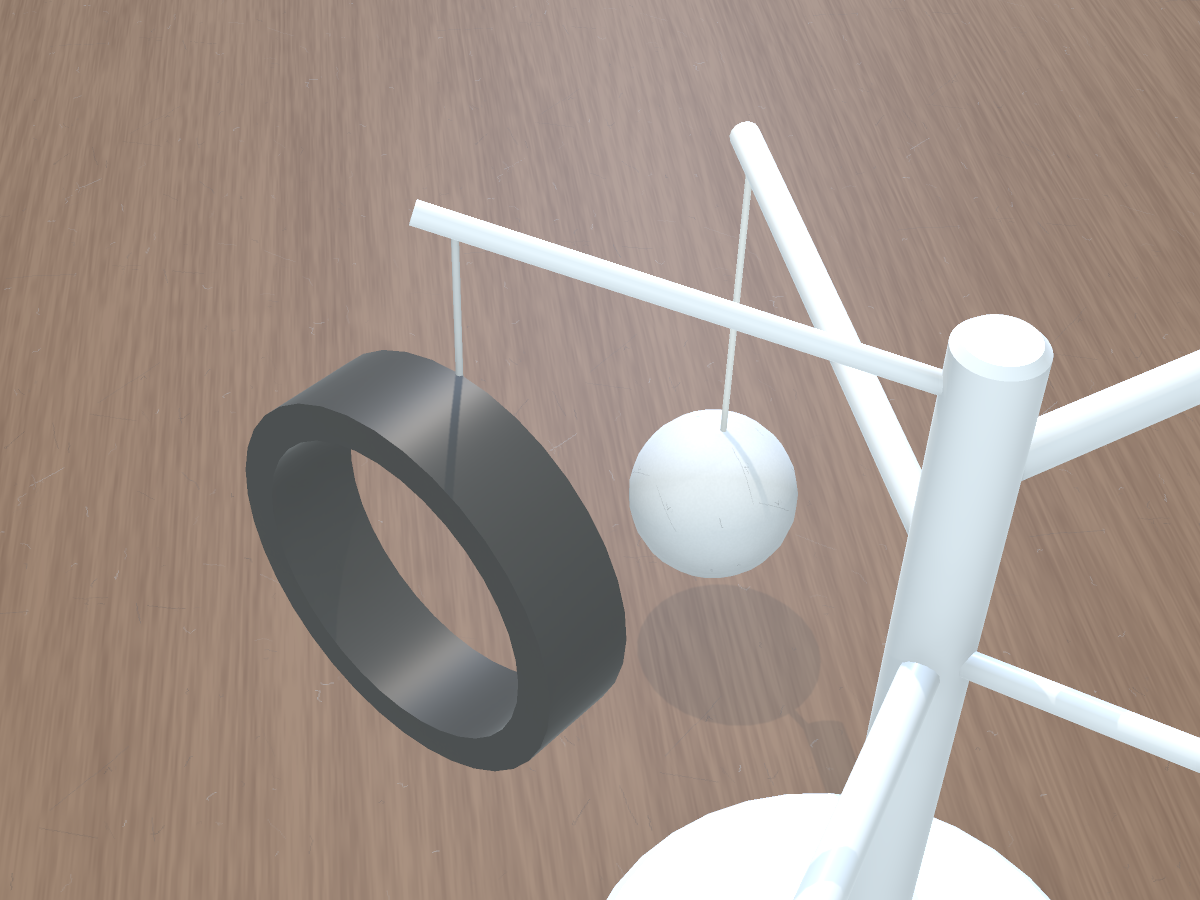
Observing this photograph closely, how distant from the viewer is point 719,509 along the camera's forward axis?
0.568 m

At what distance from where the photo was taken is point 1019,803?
58.5cm

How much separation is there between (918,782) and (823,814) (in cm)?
14.5

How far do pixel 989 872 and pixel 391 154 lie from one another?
1.541 ft

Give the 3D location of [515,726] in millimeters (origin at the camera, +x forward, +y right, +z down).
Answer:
(375, -18, 59)

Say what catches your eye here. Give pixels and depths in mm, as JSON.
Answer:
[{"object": "ball", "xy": [713, 494], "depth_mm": 568}]

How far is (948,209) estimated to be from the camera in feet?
2.746

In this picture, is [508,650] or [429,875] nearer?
[429,875]

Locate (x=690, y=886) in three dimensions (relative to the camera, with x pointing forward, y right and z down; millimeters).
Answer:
(541, 28, 133)

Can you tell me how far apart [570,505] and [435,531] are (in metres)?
0.319

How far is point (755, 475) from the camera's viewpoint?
0.571 meters

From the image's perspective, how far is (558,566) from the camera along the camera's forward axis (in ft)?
1.159

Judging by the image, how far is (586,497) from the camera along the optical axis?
0.686m

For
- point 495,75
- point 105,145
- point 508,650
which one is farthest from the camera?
point 495,75

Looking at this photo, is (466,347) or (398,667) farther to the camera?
(466,347)

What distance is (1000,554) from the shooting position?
1.233 feet

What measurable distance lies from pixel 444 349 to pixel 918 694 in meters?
0.398

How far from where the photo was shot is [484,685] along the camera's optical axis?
411mm
